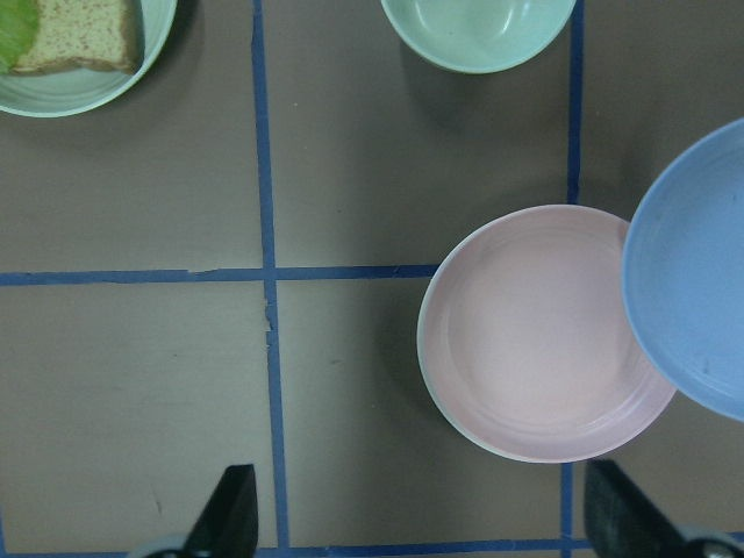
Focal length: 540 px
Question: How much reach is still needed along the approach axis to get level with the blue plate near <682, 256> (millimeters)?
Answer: 226 mm.

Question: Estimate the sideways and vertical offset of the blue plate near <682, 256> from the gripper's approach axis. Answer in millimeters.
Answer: Shift 206 mm to the right and 51 mm up.

